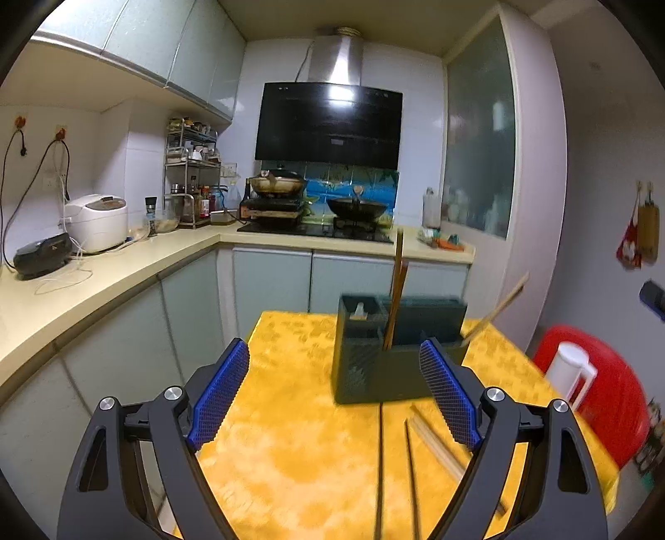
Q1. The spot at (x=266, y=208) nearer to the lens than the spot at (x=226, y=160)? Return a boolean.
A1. true

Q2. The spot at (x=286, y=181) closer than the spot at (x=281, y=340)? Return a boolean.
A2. false

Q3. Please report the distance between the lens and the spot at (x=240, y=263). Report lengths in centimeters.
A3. 112

